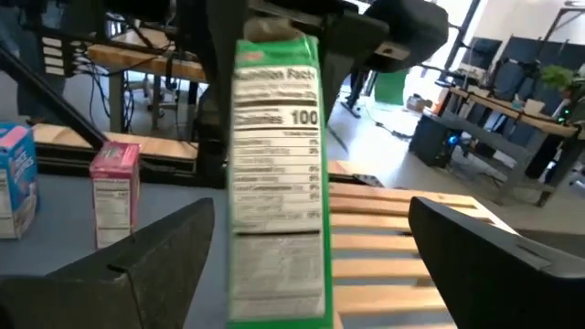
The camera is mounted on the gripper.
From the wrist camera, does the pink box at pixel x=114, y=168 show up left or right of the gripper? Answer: left
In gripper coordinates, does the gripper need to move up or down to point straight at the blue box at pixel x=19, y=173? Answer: down
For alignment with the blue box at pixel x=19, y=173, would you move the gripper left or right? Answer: left
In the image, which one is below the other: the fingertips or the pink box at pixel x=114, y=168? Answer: the fingertips
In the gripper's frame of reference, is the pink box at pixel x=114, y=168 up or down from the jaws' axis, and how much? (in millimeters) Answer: down: 69
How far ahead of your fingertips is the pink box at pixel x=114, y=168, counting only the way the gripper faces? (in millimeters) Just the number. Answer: 214
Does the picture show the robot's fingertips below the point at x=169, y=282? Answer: no
